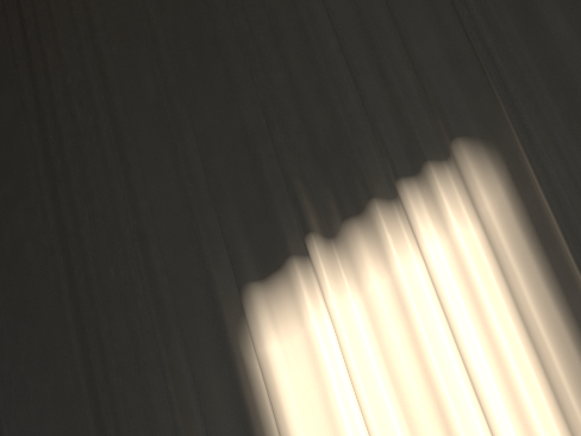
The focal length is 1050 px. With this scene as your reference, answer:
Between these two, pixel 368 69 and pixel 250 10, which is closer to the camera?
pixel 368 69

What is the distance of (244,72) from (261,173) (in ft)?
2.65

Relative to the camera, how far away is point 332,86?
6436mm

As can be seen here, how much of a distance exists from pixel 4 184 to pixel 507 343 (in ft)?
16.0

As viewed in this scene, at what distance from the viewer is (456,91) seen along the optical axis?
5894 millimetres

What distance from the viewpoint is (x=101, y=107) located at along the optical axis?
801 centimetres

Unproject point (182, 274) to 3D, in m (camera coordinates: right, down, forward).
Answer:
(-0.71, 0.37, 6.88)

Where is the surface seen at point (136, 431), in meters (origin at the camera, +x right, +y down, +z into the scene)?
(-1.02, 1.41, 6.79)

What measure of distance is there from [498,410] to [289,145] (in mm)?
2208

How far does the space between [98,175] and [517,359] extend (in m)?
3.75

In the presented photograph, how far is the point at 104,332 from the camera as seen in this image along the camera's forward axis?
7.32 m

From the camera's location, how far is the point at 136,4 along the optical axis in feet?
26.2

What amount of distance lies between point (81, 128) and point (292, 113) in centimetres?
217

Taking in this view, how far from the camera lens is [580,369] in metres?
4.98

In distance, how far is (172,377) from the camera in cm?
668

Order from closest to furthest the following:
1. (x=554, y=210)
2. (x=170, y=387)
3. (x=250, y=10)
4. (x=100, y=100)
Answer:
(x=554, y=210) < (x=170, y=387) < (x=250, y=10) < (x=100, y=100)

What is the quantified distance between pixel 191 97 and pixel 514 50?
95.3 inches

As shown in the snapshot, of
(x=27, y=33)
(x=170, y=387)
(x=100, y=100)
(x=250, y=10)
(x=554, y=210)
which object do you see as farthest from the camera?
(x=27, y=33)

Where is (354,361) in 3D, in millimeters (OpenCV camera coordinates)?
(349, 789, 5733)

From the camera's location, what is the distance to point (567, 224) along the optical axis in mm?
5153

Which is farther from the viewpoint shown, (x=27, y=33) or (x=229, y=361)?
(x=27, y=33)

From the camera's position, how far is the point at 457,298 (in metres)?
5.50

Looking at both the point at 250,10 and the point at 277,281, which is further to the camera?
the point at 250,10
